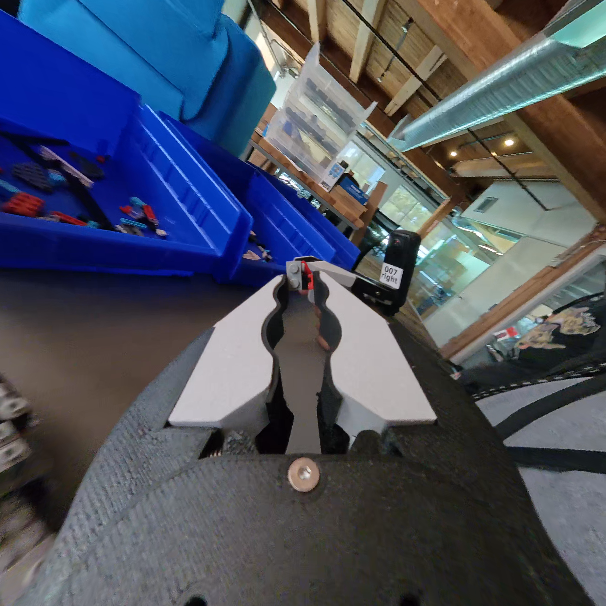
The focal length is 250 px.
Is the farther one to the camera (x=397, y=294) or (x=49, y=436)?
(x=397, y=294)

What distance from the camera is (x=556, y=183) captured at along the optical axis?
4344 millimetres

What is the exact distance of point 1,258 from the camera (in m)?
0.161

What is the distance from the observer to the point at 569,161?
299.1 cm

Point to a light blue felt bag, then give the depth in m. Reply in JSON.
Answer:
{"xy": [157, 52], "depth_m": 0.389}

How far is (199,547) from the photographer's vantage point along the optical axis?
0.136 ft

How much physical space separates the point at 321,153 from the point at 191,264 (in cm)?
155.7

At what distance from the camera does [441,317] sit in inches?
192.35

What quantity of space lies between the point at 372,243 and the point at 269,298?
235.7cm

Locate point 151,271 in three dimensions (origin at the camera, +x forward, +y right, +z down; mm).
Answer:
(263, -156, -32)

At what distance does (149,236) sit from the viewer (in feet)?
1.029

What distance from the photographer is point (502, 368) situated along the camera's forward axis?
0.360 metres

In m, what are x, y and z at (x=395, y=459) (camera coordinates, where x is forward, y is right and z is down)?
(0.053, 0.019, 0.032)

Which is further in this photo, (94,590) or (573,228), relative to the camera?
(573,228)

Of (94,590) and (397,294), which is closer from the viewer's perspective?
(94,590)

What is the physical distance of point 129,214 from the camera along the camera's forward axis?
1.034 feet

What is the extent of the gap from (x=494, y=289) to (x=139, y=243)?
17.344 feet

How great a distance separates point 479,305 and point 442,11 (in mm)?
3830
